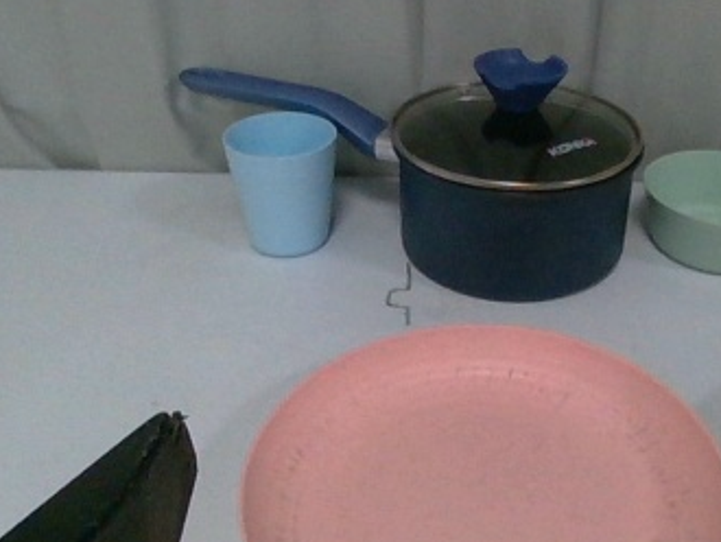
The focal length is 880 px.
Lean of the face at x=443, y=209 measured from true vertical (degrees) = 8°
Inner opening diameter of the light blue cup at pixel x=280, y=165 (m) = 0.069m
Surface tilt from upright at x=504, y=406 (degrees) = 73°
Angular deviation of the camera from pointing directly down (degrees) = 57°
